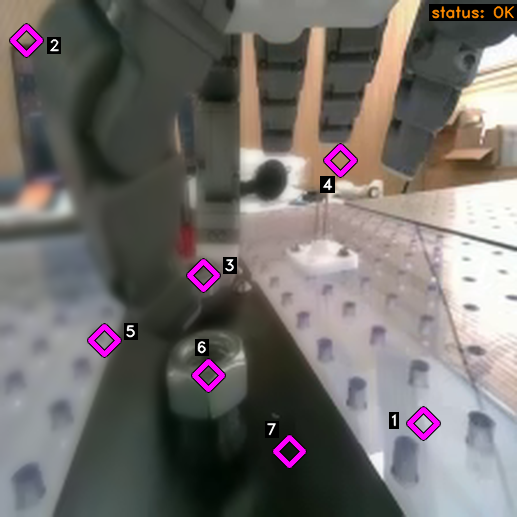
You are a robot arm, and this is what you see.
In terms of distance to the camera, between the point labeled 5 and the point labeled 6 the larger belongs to the point labeled 5.
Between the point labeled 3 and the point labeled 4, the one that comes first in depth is the point labeled 3.
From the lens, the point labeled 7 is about 7.5 cm away.
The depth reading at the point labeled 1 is 8.9 cm.
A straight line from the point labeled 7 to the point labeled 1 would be 4.2 cm long.
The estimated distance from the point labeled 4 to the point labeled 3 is 289.1 cm.
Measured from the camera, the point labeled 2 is 226.2 cm away.
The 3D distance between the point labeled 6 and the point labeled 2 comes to 300.9 cm.
